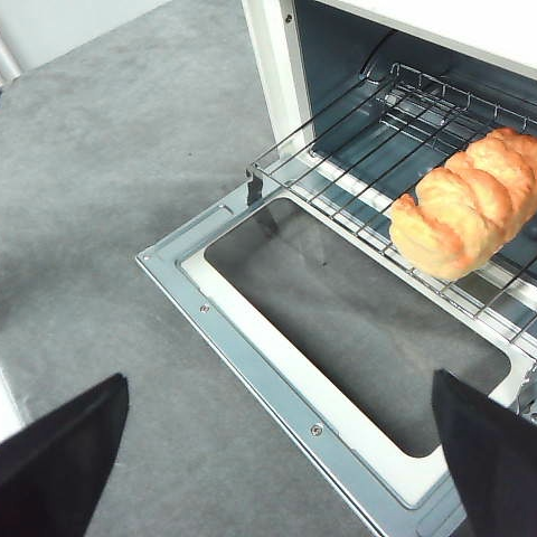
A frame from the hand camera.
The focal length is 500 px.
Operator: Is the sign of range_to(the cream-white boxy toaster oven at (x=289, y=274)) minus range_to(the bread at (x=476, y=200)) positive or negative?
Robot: Positive
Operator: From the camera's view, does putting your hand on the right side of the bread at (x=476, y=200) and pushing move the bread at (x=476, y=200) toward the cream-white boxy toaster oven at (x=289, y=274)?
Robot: Yes
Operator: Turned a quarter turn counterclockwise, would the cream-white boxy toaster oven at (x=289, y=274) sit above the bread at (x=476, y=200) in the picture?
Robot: No
